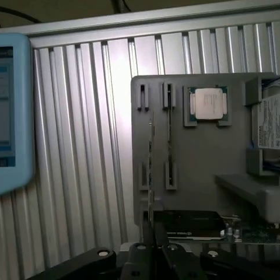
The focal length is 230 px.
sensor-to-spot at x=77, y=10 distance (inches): 46.3
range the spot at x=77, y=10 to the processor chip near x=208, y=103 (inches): 44.9
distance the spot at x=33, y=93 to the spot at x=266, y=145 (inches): 12.8
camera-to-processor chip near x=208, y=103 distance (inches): 12.4
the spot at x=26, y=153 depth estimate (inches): 11.8
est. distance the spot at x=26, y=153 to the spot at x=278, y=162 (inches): 12.2
